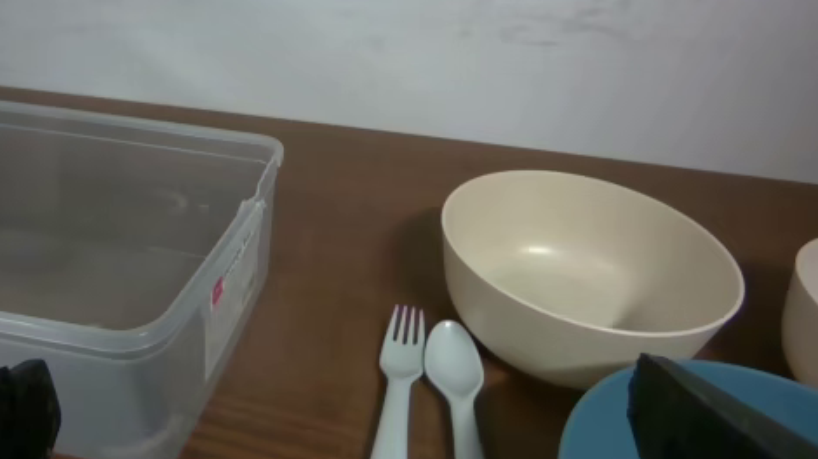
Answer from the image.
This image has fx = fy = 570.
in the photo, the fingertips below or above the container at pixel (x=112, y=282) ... Below
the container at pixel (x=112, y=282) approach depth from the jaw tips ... 24.7 centimetres
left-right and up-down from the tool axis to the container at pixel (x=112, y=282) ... Left 14.9 centimetres, down 14.8 centimetres
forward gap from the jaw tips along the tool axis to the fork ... 20.3 centimetres
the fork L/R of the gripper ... Right
